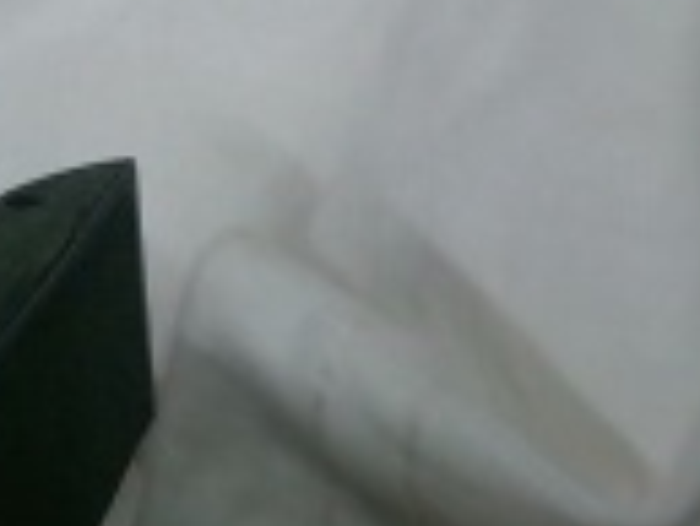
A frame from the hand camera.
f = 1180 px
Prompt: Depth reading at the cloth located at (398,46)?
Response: approx. 11.7 centimeters

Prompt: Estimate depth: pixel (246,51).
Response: approx. 12.4 centimeters

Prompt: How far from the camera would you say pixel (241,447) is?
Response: approx. 10.0 centimeters

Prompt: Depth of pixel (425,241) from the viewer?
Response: approx. 10.2 centimeters

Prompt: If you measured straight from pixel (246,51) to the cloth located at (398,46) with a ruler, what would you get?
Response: approx. 1.7 centimeters

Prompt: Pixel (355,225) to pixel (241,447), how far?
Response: approx. 2.3 centimeters

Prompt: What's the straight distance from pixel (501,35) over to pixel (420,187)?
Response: approx. 1.7 centimeters

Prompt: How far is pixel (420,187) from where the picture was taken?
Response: approx. 10.6 centimeters

